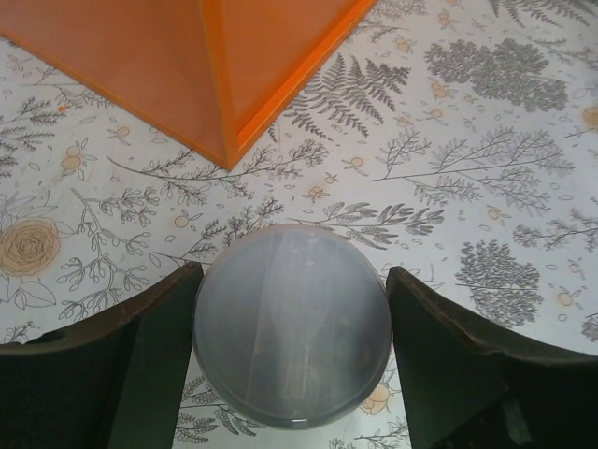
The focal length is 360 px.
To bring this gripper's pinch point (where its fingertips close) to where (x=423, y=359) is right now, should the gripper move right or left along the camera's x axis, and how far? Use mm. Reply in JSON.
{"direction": "right", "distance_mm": 38}

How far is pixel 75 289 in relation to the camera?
22.0cm

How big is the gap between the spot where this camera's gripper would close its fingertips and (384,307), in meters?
0.039

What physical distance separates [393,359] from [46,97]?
0.315 meters

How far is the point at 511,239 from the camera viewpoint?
0.845ft

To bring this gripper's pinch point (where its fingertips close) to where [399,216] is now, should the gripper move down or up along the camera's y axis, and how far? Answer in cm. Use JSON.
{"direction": "up", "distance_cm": 2.8}

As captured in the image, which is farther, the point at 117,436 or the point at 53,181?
the point at 53,181

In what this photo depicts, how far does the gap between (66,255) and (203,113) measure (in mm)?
125

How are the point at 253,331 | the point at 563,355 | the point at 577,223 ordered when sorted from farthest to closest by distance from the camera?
the point at 577,223, the point at 253,331, the point at 563,355

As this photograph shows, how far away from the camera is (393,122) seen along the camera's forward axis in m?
0.293

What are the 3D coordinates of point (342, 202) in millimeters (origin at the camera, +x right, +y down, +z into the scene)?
(29, -19, 259)

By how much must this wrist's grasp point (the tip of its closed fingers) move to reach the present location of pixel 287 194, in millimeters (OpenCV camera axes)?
(-6, -44, 110)

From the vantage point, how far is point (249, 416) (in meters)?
0.120

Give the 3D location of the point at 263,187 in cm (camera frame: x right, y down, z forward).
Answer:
(-2.7, -3.0, 25.9)

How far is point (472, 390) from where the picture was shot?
0.237 feet

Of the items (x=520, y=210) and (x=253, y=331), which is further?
(x=520, y=210)

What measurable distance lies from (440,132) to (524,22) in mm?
182

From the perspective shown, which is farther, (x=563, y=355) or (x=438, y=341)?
(x=438, y=341)

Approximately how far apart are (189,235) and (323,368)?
147 mm

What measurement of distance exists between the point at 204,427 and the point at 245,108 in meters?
0.196

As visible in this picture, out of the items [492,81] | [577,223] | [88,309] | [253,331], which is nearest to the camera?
[253,331]

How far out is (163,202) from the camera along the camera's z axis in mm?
248

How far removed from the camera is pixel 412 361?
0.111 m

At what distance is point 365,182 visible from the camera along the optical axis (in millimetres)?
268

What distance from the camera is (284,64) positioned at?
26.5 centimetres

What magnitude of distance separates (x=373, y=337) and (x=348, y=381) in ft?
0.059

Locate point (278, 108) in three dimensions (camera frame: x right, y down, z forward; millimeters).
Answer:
(-17, -93, 277)
